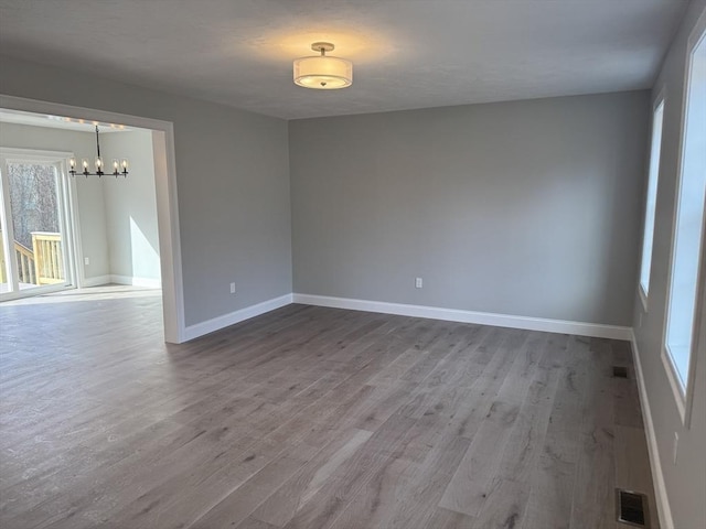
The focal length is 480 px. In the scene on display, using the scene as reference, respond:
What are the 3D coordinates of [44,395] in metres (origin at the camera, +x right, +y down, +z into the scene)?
(-2.34, 0.99, 3.61)

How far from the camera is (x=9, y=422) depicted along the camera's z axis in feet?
10.4

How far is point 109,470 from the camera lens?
2.62 metres

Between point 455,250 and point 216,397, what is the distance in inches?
126

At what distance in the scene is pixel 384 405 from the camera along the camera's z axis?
3.44 meters

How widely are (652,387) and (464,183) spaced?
3037 millimetres

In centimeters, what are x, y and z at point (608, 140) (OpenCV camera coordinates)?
(252, -123, 470)

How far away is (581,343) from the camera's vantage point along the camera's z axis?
4.76m

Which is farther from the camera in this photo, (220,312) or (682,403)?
(220,312)

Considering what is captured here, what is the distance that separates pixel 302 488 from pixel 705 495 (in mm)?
1729

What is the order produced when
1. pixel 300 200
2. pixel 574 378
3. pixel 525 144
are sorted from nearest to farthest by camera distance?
pixel 574 378 < pixel 525 144 < pixel 300 200

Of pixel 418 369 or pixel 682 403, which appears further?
pixel 418 369

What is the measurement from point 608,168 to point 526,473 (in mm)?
3400

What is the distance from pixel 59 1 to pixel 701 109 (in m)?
3.14

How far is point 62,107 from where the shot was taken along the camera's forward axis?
144 inches

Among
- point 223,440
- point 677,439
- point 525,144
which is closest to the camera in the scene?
point 677,439

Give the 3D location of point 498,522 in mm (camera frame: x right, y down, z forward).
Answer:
(669, 1192, 2193)

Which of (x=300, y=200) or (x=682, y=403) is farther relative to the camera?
(x=300, y=200)

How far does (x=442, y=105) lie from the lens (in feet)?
17.3

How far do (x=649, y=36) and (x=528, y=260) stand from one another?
8.68 feet

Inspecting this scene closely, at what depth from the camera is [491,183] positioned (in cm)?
527

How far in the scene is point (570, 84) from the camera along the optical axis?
4262 mm

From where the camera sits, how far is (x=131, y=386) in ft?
12.4
